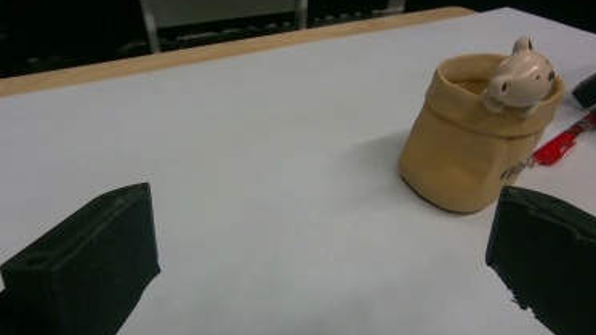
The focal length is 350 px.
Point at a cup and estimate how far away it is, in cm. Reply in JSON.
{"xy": [462, 143], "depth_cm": 20.0}
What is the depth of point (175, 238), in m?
0.210
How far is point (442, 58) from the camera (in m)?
0.422
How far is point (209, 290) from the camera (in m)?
0.184
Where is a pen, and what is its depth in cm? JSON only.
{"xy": [558, 143], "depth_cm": 27.5}
